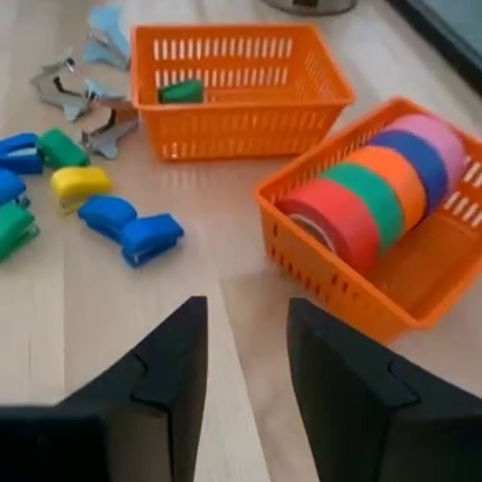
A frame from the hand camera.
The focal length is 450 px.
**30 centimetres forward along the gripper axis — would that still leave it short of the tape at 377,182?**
Nope

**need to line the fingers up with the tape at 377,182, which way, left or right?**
Right

